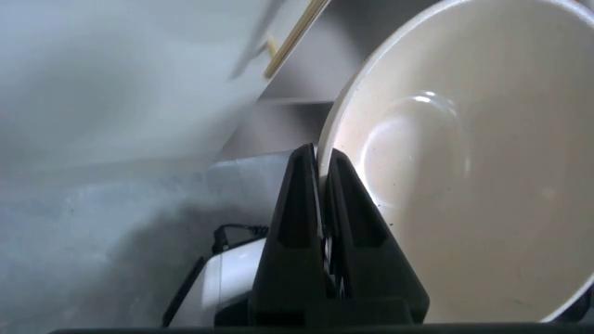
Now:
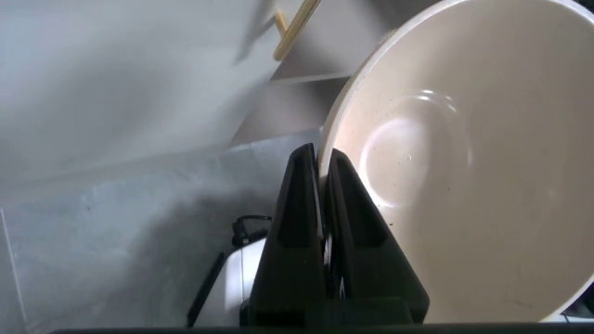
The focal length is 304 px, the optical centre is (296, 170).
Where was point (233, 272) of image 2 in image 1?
[211, 277]
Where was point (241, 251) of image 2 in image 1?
[221, 256]
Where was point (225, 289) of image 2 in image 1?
[203, 292]
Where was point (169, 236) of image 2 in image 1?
[149, 243]
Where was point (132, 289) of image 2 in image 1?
[107, 293]
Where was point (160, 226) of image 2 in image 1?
[141, 233]
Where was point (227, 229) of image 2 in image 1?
[208, 237]
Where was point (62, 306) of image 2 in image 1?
[33, 308]
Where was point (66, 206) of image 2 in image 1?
[49, 207]
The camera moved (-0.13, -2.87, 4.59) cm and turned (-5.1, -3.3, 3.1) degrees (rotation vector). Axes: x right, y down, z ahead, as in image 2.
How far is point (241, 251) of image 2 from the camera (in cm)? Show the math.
Same point in image 1: (221, 256)
Lens distortion: small
Without the rotation = (221, 256) rotated by (5.1, 3.3, -3.1) degrees = (245, 230)
Shift in y = 230 - 251 = -21 px
Pixels from centre = 230 - 170 = 60 px
Depth = (focal length * move down - pixels from centre * move ahead) / shift = (304 * (-2.87) - 60 * 4.59) / (-21) = (-872.48 - 275.4) / (-21) = -1147.88 / (-21) = 54.7 cm
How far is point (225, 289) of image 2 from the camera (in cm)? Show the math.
Same point in image 1: (203, 292)
Lens distortion: small
Without the rotation = (203, 292) rotated by (5.1, 3.3, -3.1) degrees = (230, 264)
Shift in y = 264 - 289 = -25 px
Pixels from centre = 264 - 170 = 94 px
Depth = (focal length * move down - pixels from centre * move ahead) / shift = (304 * (-2.87) - 94 * 4.59) / (-25) = (-872.48 - 431.46) / (-25) = -1303.94 / (-25) = 52.2 cm
